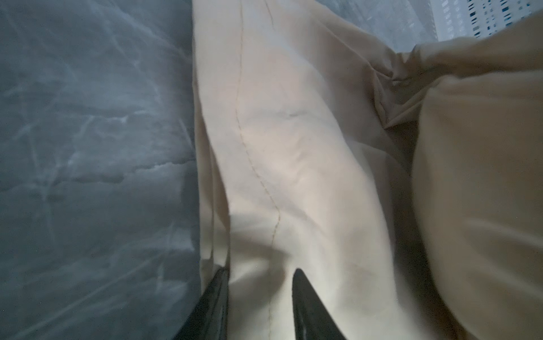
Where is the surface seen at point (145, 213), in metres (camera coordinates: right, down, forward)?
(-0.051, 0.017, 0.085)

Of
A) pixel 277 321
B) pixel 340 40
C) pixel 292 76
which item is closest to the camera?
pixel 277 321

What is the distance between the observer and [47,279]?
0.068 metres

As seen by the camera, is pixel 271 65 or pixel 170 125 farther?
pixel 271 65

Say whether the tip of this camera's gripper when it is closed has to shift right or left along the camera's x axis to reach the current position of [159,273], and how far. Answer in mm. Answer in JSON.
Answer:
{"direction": "left", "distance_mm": 44}

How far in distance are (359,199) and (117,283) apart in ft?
0.452

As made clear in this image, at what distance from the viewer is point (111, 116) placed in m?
0.083

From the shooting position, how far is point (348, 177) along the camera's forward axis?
126 mm

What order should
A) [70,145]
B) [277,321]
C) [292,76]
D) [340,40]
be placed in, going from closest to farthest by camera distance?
[70,145], [277,321], [292,76], [340,40]

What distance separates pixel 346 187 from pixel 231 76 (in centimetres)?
9.7

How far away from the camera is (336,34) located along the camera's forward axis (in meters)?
0.158

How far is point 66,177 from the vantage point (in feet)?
0.242

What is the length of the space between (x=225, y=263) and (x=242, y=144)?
0.057 metres

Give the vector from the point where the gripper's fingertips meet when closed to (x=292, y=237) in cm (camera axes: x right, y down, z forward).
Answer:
(1.8, -1.8, 0.9)

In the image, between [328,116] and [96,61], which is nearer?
[96,61]

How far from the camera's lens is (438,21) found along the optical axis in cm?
31.8

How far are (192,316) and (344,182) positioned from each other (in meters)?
0.107

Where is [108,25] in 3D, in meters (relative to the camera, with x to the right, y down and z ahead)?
(-0.069, -0.062, 0.086)

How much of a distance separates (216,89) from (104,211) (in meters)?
0.074

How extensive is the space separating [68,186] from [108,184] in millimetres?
12

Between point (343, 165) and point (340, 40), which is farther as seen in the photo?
point (340, 40)

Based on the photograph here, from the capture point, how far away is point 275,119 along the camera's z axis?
0.111 meters

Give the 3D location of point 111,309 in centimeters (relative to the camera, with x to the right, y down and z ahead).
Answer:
(-5.9, 5.1, 7.6)

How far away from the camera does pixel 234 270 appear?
0.295 feet

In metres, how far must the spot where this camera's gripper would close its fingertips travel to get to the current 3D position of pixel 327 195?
0.064

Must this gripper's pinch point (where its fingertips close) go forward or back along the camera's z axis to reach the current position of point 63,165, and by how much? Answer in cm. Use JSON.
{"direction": "back", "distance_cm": 2.0}

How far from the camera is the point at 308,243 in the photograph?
0.357ft
